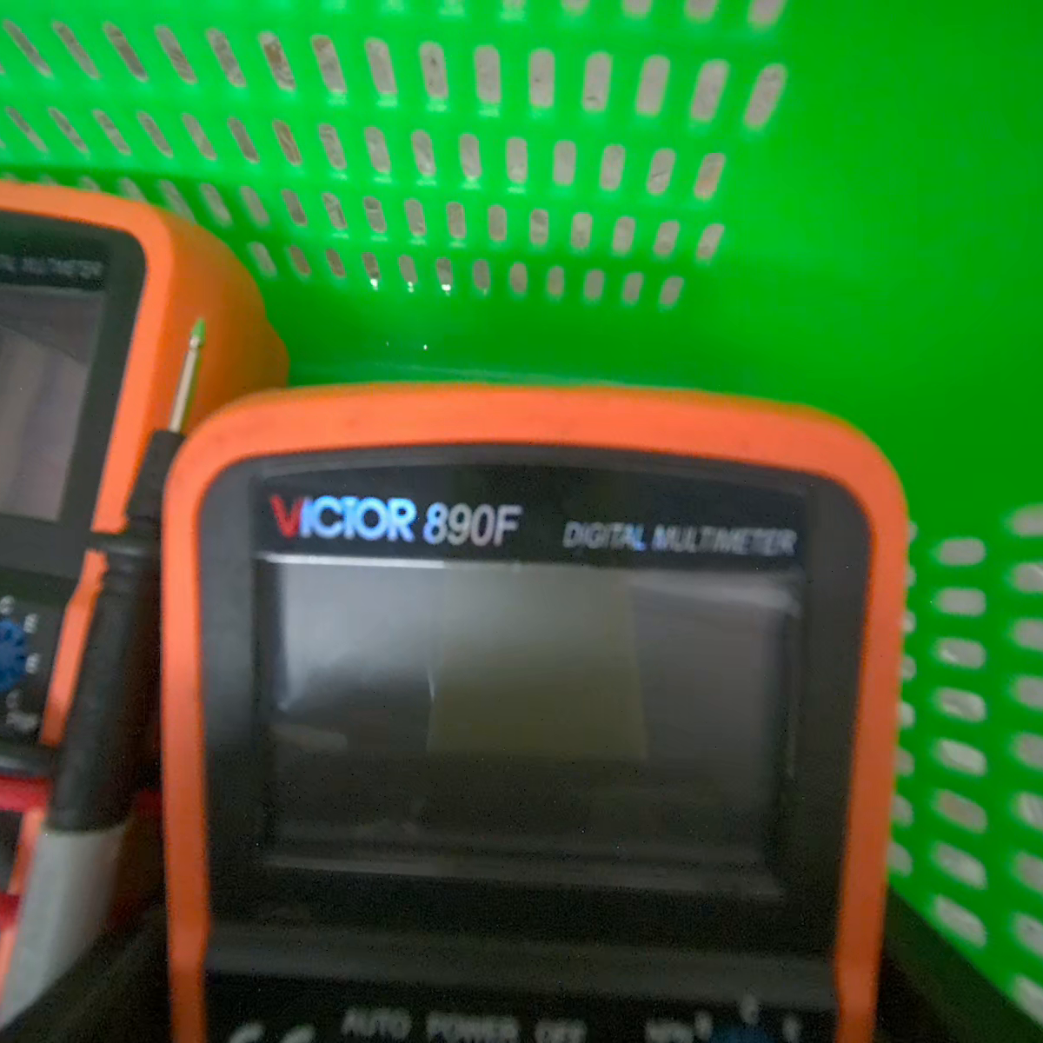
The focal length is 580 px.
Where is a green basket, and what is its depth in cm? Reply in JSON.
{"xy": [482, 193], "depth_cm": 11.5}
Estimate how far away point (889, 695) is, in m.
0.063
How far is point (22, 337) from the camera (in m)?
0.086
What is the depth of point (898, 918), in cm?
7.0
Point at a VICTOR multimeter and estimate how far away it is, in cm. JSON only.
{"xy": [534, 621], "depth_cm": 6.3}
